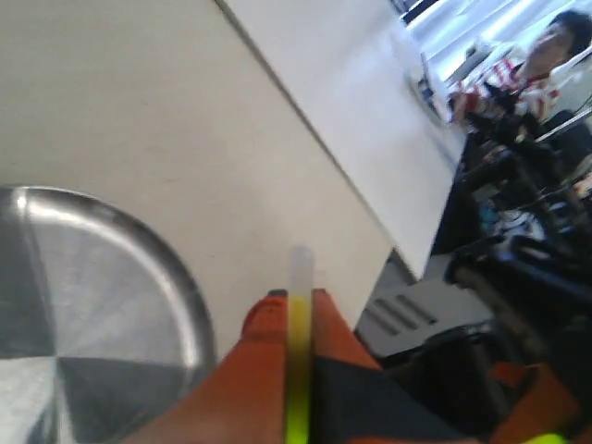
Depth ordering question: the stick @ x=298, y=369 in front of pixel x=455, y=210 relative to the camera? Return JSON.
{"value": true}
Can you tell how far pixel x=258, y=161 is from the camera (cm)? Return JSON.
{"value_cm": 61.9}
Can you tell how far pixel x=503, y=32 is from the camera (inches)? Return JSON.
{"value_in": 118.7}
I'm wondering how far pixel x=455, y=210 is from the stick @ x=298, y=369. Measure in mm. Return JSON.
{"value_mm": 1265}
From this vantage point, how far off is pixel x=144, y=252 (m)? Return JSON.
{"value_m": 0.402}
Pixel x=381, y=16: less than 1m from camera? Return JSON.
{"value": false}
